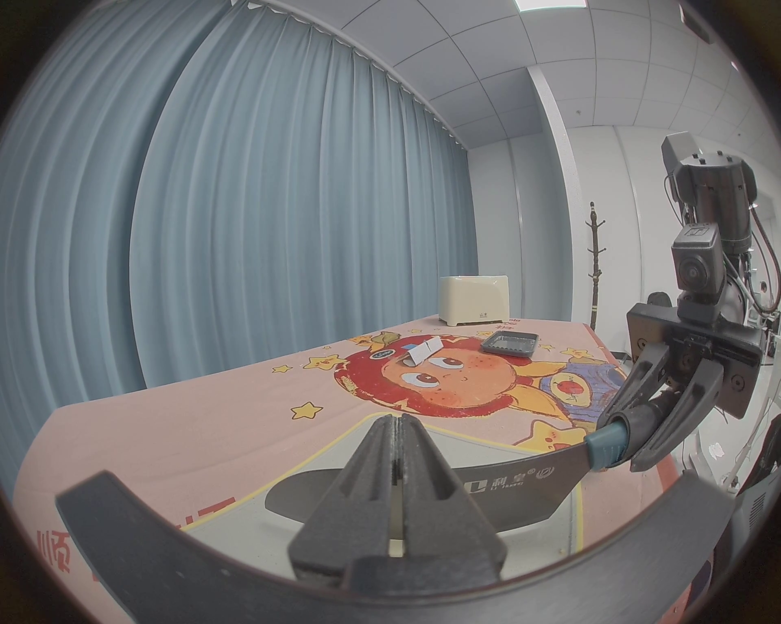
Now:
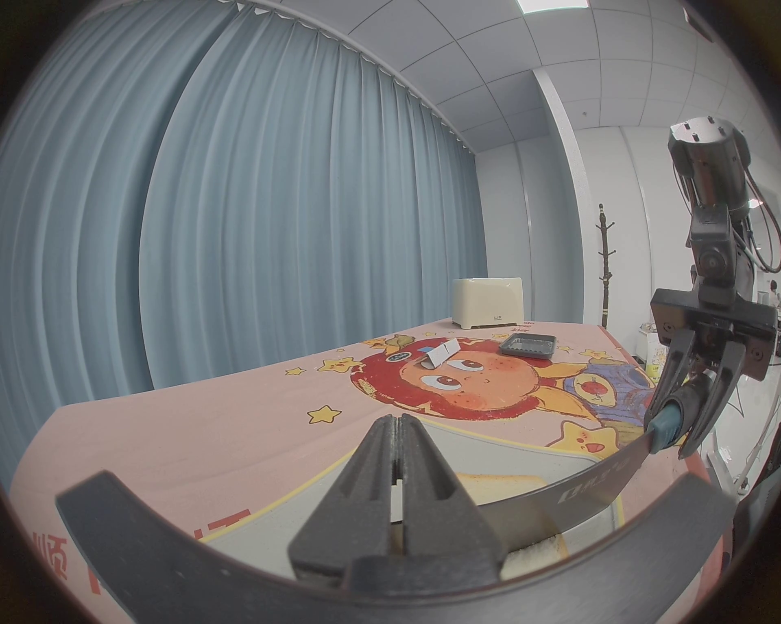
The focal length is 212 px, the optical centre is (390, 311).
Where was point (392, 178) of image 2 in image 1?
[382, 174]
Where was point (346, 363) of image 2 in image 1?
[331, 360]
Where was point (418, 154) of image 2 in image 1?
[410, 150]
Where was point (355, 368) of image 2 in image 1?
[339, 366]
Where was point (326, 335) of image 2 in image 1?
[315, 332]
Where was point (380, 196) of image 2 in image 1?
[371, 192]
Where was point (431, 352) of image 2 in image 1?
[412, 350]
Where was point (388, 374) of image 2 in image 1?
[370, 371]
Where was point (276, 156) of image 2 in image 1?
[265, 152]
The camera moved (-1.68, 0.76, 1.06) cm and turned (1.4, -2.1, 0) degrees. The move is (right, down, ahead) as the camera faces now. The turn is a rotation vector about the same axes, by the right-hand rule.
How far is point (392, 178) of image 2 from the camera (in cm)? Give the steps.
Match in image 1: (382, 174)
Lens distortion: too large to triangulate
Estimated depth ≈ 132.1 cm
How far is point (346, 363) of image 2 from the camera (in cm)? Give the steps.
Match in image 1: (331, 360)
Lens distortion: small
Corrected for the turn = (331, 360) rotated by (-1.4, 2.1, 0) degrees = (339, 365)
Shift in x = 339 − 346 = -7 px, too small to triangulate
Estimated depth ≈ 38.8 cm
